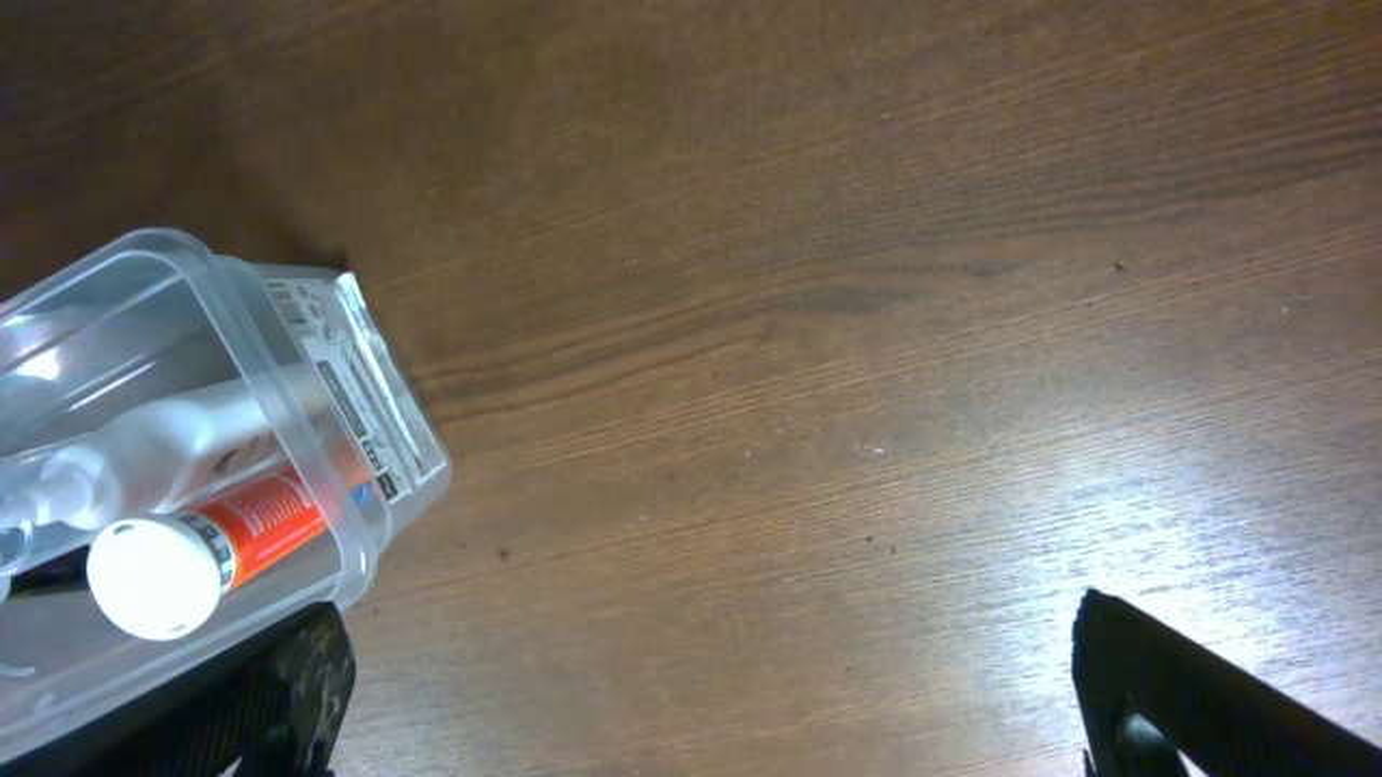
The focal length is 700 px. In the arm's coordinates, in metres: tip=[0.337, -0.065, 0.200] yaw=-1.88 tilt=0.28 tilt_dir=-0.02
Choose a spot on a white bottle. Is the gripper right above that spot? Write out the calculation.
White bottle: at (188, 443)
Spot straight below the gripper: (728, 390)
Gap right in the image ≈ -0.169 m
Gap up in the image ≈ -0.005 m
Image right, in the arm's axes = (cos(yaw), sin(yaw)) = (cos(-1.88), sin(-1.88)) = (-0.304, -0.953)
Image up, in the arm's axes = (-sin(yaw), cos(yaw)) = (0.953, -0.304)
Move = gap right × image right + gap up × image up = -0.169 × (-0.304, -0.953) + (-0.005) × (0.953, -0.304) = (0.047, 0.163) m
Target = tip + move = (0.337, -0.065) + (0.047, 0.163) = (0.384, 0.098) m
Length of the move = √(0.047² + 0.163²) = 0.170 m
Lined up (within 0.02 m)? 0.170 ≥ 0.02, so no
